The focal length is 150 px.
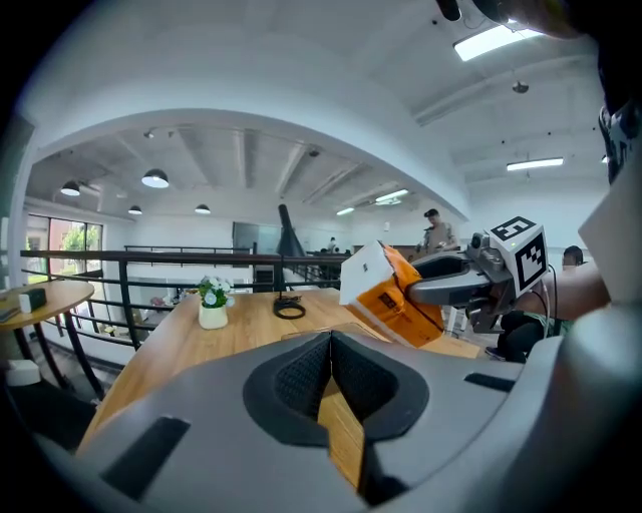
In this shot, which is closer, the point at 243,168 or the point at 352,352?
the point at 352,352

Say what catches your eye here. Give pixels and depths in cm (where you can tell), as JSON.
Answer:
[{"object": "worktop", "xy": [192, 336]}, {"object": "tissue pack", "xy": [386, 292], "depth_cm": 16.2}, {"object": "potted plant", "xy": [212, 304], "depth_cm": 40.5}]

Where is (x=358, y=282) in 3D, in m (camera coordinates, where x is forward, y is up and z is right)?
(0.189, -0.034, 0.040)

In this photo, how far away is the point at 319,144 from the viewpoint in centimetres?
135.3

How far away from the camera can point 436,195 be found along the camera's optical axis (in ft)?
7.291

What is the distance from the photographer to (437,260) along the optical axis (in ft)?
0.673

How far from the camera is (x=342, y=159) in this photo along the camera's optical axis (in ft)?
11.936

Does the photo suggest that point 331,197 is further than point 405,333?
Yes

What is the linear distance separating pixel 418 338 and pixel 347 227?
6717mm

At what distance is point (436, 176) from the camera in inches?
85.71

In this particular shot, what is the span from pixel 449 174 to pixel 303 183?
14.671 feet

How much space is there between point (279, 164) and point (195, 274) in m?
5.192

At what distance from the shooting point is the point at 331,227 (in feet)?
21.264

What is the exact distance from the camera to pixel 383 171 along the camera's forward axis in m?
1.774

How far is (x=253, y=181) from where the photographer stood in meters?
5.093

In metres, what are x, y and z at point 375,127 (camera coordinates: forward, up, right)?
(1.510, 1.588, 0.602)

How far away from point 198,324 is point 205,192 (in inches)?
259.32

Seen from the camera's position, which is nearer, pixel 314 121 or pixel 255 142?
pixel 314 121
